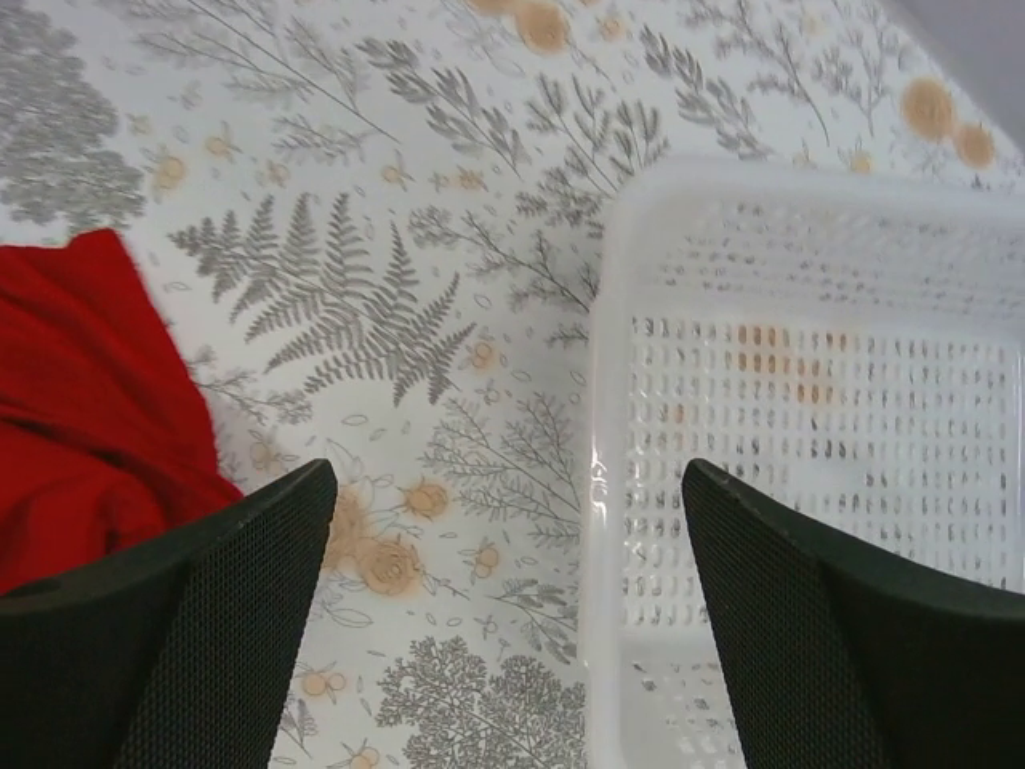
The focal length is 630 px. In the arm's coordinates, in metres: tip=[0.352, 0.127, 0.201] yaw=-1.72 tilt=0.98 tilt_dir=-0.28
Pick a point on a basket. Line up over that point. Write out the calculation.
Basket: at (809, 332)
Spot straight below the gripper: (444, 461)
Error right in the picture ≈ 0.217 m
Error up in the picture ≈ 0.077 m
Picture right, in the arm's axes = (cos(yaw), sin(yaw)) = (cos(-1.72), sin(-1.72)) = (-0.149, -0.989)
Picture up, in the arm's axes = (-sin(yaw), cos(yaw)) = (0.989, -0.149)
Move = error right × picture right + error up × picture up = 0.217 × (-0.149, -0.989) + 0.077 × (0.989, -0.149) = (0.044, -0.226) m
Target = tip + move = (0.352, 0.127) + (0.044, -0.226) = (0.396, -0.099) m
Length of the move = √(0.044² + (-0.226)²) = 0.230 m
Lined up before the move (within 0.02 m)? 0.230 ≥ 0.02, so no
